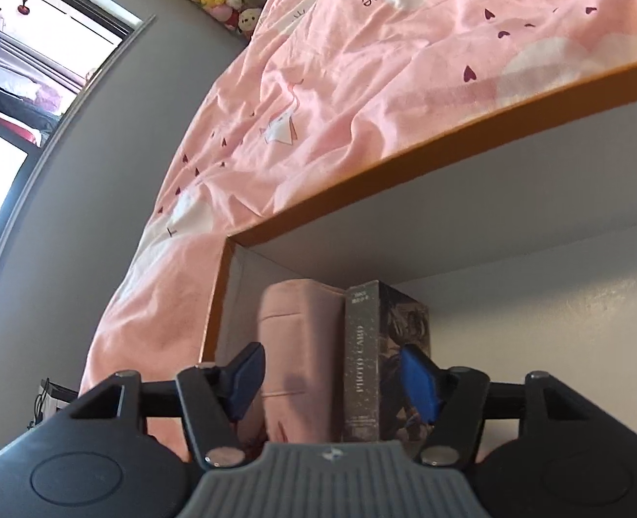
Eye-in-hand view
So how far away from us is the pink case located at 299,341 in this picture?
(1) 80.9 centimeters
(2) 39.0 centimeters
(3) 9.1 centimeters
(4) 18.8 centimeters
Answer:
4
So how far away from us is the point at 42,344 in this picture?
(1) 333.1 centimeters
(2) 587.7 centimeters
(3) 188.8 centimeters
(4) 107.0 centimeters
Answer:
4
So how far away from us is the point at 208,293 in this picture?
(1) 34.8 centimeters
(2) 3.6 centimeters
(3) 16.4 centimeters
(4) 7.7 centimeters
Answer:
1
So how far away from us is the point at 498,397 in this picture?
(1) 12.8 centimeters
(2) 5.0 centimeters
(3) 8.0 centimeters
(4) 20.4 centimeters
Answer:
3
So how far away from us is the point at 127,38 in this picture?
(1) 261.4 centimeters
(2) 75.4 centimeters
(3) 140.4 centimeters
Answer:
3
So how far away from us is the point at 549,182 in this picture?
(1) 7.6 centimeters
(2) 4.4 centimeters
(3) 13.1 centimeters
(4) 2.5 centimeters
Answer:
3
